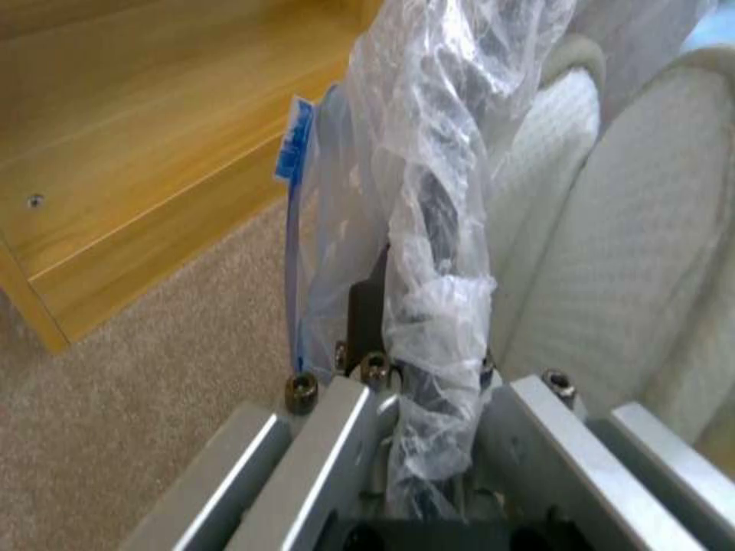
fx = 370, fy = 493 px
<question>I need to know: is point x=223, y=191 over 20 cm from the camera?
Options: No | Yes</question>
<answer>Yes</answer>
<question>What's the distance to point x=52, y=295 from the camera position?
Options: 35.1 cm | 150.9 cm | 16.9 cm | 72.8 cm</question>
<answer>35.1 cm</answer>
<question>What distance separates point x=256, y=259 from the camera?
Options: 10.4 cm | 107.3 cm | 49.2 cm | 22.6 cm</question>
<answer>49.2 cm</answer>
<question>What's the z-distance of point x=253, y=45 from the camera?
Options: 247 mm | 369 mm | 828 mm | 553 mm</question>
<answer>553 mm</answer>
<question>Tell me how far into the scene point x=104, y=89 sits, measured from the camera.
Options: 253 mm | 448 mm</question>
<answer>448 mm</answer>
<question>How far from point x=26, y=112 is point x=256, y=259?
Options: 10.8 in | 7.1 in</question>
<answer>10.8 in</answer>
